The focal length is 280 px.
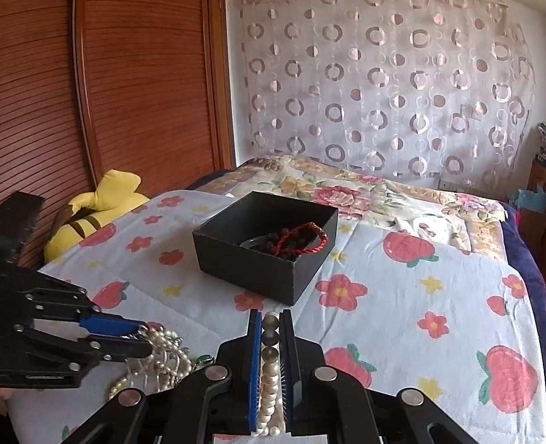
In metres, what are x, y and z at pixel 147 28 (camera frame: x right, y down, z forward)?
(-0.500, -0.806, 0.856)

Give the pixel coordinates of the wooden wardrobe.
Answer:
(22, 103)

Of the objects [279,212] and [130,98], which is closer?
[279,212]

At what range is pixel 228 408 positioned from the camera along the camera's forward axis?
6.5 cm

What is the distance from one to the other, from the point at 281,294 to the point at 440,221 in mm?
969

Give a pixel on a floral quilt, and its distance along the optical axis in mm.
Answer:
(339,193), 1218 mm

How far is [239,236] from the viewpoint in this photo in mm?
380

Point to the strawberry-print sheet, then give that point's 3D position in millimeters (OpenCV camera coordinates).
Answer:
(429, 351), at (146, 116, 208)

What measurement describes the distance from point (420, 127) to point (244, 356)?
2104 millimetres

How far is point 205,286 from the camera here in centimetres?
30.7

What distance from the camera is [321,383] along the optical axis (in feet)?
0.230

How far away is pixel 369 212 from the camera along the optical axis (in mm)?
1053

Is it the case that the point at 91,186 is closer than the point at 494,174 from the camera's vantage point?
Yes

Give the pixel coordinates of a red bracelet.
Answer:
(303, 238)

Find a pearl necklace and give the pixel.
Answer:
(269, 379)

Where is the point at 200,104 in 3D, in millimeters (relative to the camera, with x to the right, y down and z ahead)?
(-354, -592, 1279)

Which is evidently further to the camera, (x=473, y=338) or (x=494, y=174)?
(x=494, y=174)

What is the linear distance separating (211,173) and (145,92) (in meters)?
0.596

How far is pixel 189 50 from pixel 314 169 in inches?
34.64

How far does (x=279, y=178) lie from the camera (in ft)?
4.309

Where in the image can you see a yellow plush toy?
(107, 202)

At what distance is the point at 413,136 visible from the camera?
5.880 feet

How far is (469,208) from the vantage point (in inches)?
40.60
